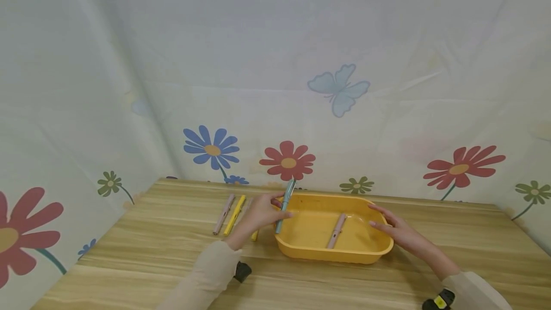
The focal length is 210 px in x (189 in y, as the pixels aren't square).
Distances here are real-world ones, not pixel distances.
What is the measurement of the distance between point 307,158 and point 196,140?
0.965 ft

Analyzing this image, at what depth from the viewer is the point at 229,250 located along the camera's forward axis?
1.094 feet

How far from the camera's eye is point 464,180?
55.1cm

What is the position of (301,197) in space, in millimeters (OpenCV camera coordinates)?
(53, 116, 539)

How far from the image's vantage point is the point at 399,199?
2.010 feet

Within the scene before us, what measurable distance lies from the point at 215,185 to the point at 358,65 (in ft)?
1.71

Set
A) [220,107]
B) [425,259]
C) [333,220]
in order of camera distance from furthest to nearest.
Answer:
1. [333,220]
2. [220,107]
3. [425,259]

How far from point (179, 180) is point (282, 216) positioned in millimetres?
427

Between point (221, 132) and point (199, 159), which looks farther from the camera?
point (199, 159)

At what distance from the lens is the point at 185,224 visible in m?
0.52

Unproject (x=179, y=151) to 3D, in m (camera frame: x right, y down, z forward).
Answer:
(-0.285, -0.014, 0.596)

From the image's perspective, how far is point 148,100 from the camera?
19.81 inches

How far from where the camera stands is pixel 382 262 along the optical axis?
0.44 m

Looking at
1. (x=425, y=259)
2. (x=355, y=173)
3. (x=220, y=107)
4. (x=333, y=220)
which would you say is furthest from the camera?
(x=355, y=173)

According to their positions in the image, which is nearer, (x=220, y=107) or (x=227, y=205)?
(x=220, y=107)

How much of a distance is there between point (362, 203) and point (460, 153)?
26.1 cm

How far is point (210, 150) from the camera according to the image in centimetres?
56.6

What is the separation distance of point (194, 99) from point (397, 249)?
0.59 m

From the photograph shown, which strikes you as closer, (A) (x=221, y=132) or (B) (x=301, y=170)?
(A) (x=221, y=132)

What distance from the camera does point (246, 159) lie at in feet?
1.89

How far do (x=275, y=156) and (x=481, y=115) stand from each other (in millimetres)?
457

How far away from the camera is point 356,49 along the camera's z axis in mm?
384

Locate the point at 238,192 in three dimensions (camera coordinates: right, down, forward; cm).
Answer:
(-12.4, 11.8, 61.7)
